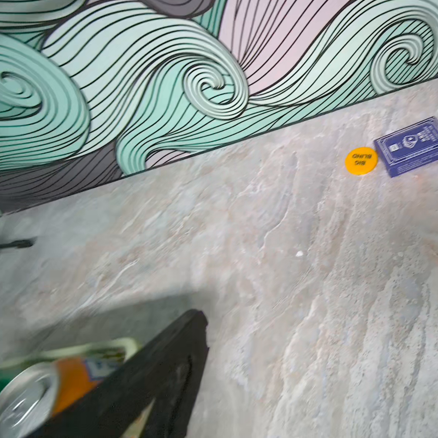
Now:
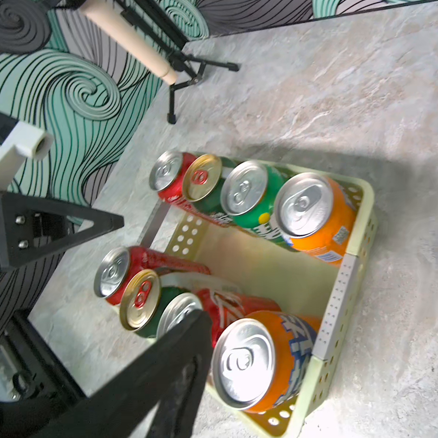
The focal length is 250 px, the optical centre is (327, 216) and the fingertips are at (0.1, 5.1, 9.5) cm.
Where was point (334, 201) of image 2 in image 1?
[60, 388]
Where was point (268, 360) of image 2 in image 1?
out of view
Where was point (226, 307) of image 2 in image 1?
out of view
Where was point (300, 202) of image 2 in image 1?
[16, 410]
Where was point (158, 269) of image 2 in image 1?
out of view
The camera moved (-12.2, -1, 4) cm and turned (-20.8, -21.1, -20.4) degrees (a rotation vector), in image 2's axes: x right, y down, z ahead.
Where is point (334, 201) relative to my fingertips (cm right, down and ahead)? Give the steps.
In image 1: (60, 388)
Lens distortion: small
Without the rotation = (60, 388) rotated by (20.8, 21.1, 20.4) degrees = (205, 199)
Shift in x = 205 − 334 = -129 px
Pixels from centre = 205 − 327 = -122 px
Depth = (focal length × move right − pixels from centre × move ahead) / shift = (250 × (-12.2) − (-122) × 4) / (-129) = (-3050 − (-488)) / (-129) = -2562 / (-129) = 19.9 cm
Right of the camera = (x − centre x) × depth / focal length = (334 − 327) × 19.9 / 250 = 0.6 cm
Down from the camera = (y − centre y) × depth / focal length = (201 − 216) × 19.9 / 250 = -1.2 cm
Offset = (right, down, depth) − fingertips = (0.6, -1.2, 19.9) − (0.1, 5.1, 9.5) = (0.5, -6.3, 10.4) cm
Between the fingers? no
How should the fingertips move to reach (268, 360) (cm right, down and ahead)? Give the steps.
In image 1: out of view, so can't triangulate
Depth ≈ 17.5 cm
Right of the camera ≈ -4.1 cm
Down from the camera ≈ 9.4 cm
Offset = (right, down, depth) − fingertips = (-4.1, 9.4, 17.5) − (0.1, 5.1, 9.5) = (-4.2, 4.3, 8.0) cm
Between the fingers? no
